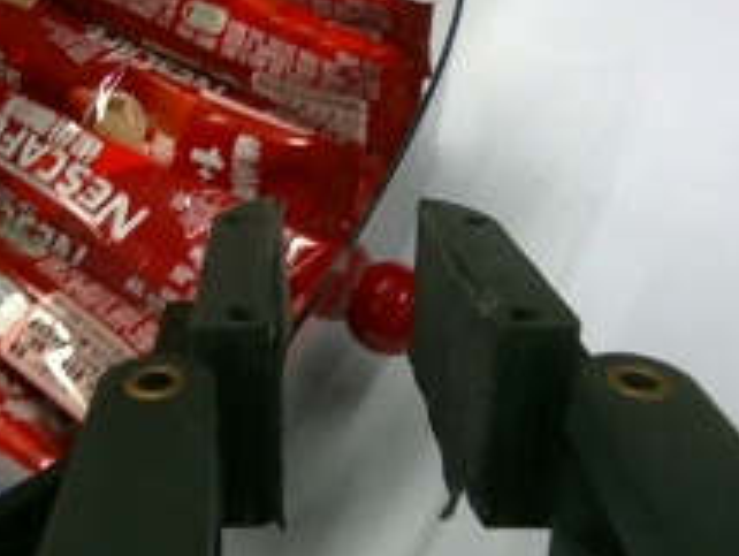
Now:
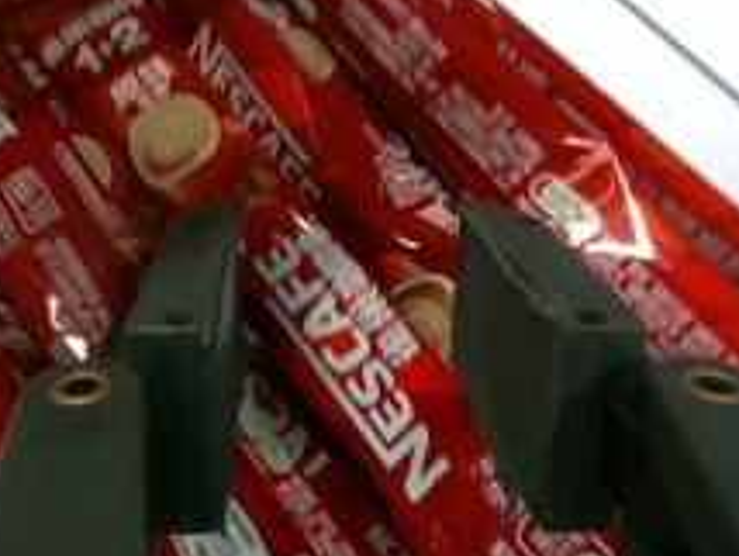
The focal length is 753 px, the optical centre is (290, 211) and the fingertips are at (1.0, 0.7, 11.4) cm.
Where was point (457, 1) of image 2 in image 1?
out of view
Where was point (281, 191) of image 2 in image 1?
out of view
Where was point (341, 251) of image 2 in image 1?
[36, 104]
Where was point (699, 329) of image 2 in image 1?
[302, 54]
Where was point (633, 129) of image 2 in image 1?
out of view
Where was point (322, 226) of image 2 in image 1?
[20, 94]
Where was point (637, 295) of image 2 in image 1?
[261, 51]
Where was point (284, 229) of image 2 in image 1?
out of view
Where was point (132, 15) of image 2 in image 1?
out of view
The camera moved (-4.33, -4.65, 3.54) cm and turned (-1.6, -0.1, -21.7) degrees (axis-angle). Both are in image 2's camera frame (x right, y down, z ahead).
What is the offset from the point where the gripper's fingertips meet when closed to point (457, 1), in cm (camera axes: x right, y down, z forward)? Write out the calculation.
In image 1: out of view, so can't triangulate
Depth ≈ 13.0 cm
Right of the camera = (x - centre x) × depth / focal length = (457 - 290) × 13.0 / 753 = 2.9 cm
Down from the camera = (y - centre y) × depth / focal length = (1 - 211) × 13.0 / 753 = -3.6 cm
From the fingertips = (right, down, depth) - fingertips = (2.9, -3.6, 13.0) - (1.0, 0.7, 11.4) = (1.9, -4.3, 1.6) cm
Between the fingers? no
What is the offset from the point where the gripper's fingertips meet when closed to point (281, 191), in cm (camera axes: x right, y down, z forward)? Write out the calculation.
In image 1: out of view, so can't triangulate
Depth ≈ 11.3 cm
Right of the camera = (x - centre x) × depth / focal length = (281 - 290) × 11.3 / 753 = -0.1 cm
Down from the camera = (y - centre y) × depth / focal length = (191 - 211) × 11.3 / 753 = -0.3 cm
From the fingertips = (right, down, depth) - fingertips = (-0.1, -0.3, 11.3) - (1.0, 0.7, 11.4) = (-1.1, -1.0, -0.1) cm
Between the fingers? maybe
